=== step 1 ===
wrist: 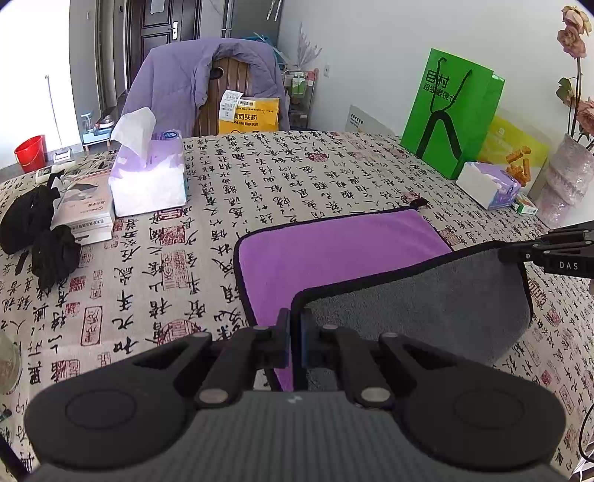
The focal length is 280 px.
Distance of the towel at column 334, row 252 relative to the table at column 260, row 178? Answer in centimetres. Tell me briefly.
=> Estimated: 18.5 centimetres.
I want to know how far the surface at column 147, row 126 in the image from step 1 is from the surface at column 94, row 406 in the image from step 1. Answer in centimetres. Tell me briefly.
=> approx 37.0 centimetres
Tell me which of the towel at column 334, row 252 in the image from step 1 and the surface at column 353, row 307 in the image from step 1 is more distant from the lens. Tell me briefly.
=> The towel at column 334, row 252 in the image from step 1, I'd say.
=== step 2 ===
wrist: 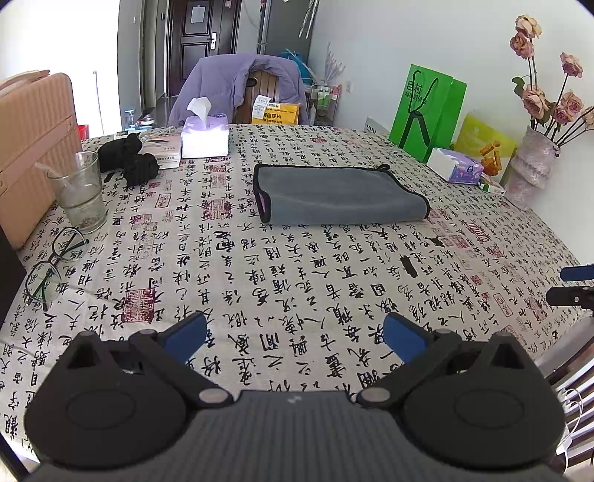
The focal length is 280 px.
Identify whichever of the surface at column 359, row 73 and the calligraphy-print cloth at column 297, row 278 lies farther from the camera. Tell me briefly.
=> The surface at column 359, row 73 sits farther back.
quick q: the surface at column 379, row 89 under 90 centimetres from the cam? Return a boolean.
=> false
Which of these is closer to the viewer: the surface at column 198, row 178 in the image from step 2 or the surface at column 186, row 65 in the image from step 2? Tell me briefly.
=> The surface at column 198, row 178 in the image from step 2 is nearer.
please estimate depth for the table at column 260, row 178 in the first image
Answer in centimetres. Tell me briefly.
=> Roughly 42.6 centimetres.
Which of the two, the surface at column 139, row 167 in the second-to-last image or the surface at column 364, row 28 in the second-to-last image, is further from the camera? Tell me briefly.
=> The surface at column 364, row 28 in the second-to-last image, I'd say.
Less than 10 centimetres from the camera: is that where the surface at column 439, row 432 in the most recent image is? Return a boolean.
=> true
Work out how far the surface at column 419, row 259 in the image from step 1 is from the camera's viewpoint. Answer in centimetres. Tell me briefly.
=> It's 33.3 centimetres away.
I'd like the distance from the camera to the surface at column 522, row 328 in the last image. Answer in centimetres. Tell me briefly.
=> I'd say 30.8 centimetres.
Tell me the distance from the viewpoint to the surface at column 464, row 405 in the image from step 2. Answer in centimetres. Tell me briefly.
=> Looks like 4.7 centimetres.
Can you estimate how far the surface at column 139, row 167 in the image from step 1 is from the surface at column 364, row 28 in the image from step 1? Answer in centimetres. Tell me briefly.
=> Straight line: 153.2 centimetres.
